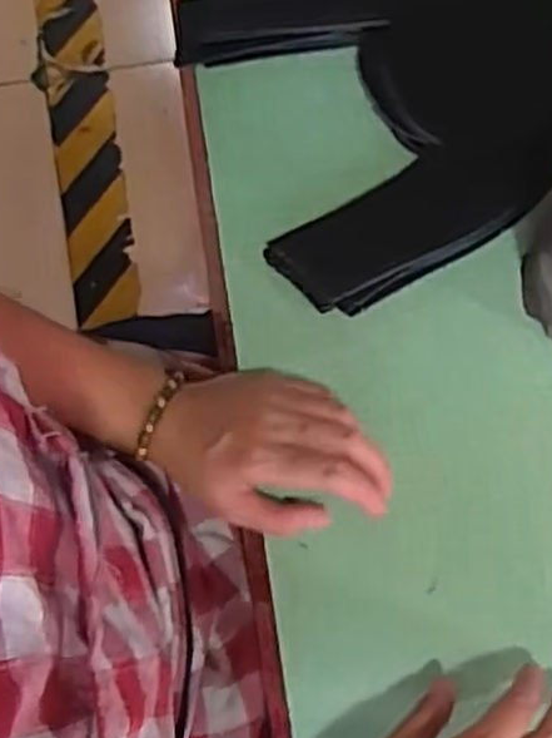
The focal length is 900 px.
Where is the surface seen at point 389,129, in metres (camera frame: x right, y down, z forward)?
(0.074, -0.155, 0.585)

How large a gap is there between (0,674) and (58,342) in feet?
0.856

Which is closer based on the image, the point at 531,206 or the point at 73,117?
the point at 531,206

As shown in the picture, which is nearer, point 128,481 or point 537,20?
point 128,481

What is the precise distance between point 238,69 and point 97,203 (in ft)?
2.665

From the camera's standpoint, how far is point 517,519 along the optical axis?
1.730 ft

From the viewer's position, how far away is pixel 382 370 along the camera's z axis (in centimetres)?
54.6

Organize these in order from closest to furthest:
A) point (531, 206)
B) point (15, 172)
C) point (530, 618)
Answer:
point (530, 618)
point (531, 206)
point (15, 172)

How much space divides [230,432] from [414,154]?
224mm

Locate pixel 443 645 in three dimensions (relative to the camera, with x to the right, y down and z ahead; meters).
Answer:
(0.095, 0.157, 0.509)

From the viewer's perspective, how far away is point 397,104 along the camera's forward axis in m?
0.586

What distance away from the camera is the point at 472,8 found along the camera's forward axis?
592 mm

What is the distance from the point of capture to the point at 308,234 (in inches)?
22.11

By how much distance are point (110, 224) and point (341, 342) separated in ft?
2.912

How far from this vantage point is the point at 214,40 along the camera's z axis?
1.935ft

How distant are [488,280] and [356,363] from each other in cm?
10.1

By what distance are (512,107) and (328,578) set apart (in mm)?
318

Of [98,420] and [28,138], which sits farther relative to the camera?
[28,138]

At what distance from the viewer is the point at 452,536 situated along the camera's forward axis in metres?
0.524

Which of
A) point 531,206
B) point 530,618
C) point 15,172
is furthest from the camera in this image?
point 15,172

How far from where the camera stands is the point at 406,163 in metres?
0.580

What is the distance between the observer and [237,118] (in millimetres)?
588

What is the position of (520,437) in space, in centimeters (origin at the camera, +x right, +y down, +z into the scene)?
(14.7, 4.1, 53.8)
